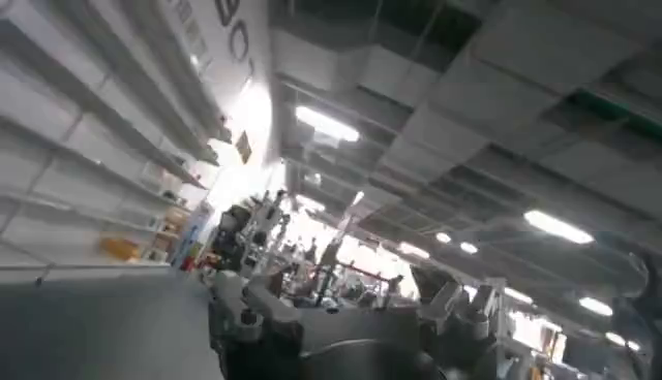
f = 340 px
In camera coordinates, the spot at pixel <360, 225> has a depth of 10.79 metres.
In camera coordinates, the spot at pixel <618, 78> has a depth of 3.32 metres.
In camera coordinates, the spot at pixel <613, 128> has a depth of 4.06 metres.
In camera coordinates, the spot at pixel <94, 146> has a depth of 2.39 metres.
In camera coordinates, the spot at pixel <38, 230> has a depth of 2.26 metres.
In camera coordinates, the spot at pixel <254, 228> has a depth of 5.09 metres.
